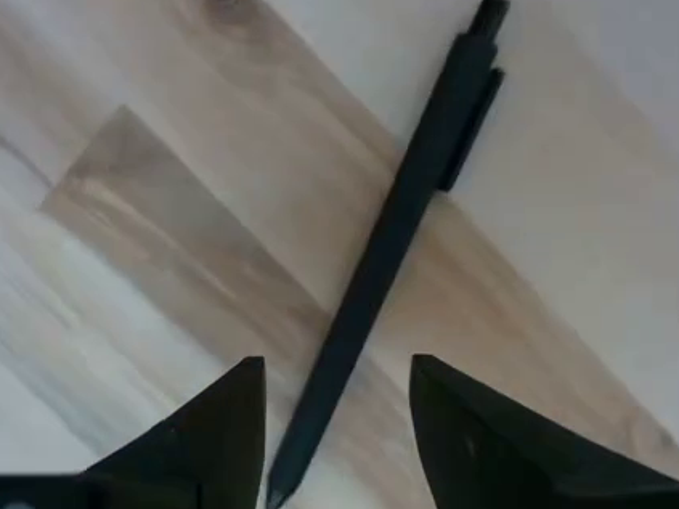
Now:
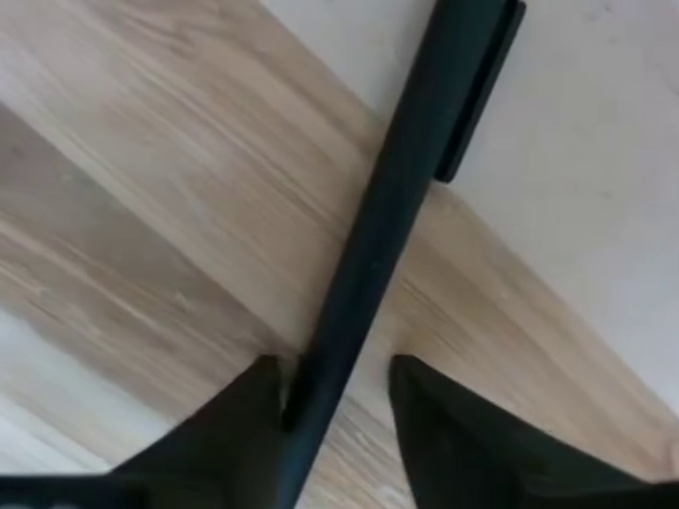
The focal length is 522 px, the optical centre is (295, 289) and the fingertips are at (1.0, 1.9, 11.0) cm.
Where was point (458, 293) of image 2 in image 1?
[456, 279]
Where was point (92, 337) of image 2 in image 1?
[177, 296]
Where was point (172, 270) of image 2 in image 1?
[245, 249]
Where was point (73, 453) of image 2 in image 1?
[148, 392]
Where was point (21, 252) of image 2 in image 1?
[135, 227]
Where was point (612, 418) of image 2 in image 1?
[578, 394]
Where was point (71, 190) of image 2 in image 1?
[180, 185]
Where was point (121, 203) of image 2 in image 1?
[215, 197]
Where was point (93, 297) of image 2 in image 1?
[184, 265]
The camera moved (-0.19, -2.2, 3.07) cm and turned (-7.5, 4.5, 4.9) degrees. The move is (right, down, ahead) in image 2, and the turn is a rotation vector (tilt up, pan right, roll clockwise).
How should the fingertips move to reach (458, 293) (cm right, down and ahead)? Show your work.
Match in image 1: (456, 279)
Lens distortion: small
Without the rotation = (456, 279) rotated by (7.5, -4.5, -4.9) degrees = (409, 199)
Disparity in y = 199 - 293 = -94 px
Pixels from centre = 199 - 289 = -90 px
Depth = (focal length · move down - pixels from centre · move ahead) / disparity = (522 · (-2.2) - (-90) · 3.07) / (-94) = (-1148.4 - (-276.3)) / (-94) = -872.1 / (-94) = 9.3 cm
Right of the camera = (x - centre x) · depth / focal length = (458 - 295) · 9.3 / 522 = 2.9 cm
Down from the camera = (y - centre y) · depth / focal length = (293 - 289) · 9.3 / 522 = 0.1 cm
From the fingertips = (right, down, depth) - fingertips = (2.9, 0.1, 9.3) - (1.0, 1.9, 11.0) = (1.9, -1.8, -1.7) cm
Is that point where the fingertips would close? no
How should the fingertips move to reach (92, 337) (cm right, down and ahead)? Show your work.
Match in image 1: (177, 296)
Lens distortion: small
Without the rotation = (177, 296) rotated by (7.5, -4.5, -4.9) degrees = (130, 239)
Disparity in y = 239 - 337 = -98 px
Pixels from centre = 239 - 289 = -50 px
Depth = (focal length · move down - pixels from centre · move ahead) / disparity = (522 · (-2.2) - (-50) · 3.07) / (-98) = (-1148.4 - (-153.5)) / (-98) = -994.9 / (-98) = 10.2 cm
Right of the camera = (x - centre x) · depth / focal length = (92 - 295) · 10.2 / 522 = -4.0 cm
Down from the camera = (y - centre y) · depth / focal length = (337 - 289) · 10.2 / 522 = 0.9 cm
From the fingertips = (right, down, depth) - fingertips = (-4.0, 0.9, 10.2) - (1.0, 1.9, 11.0) = (-5.0, -1.0, -0.8) cm
Is that point where the fingertips would close? maybe
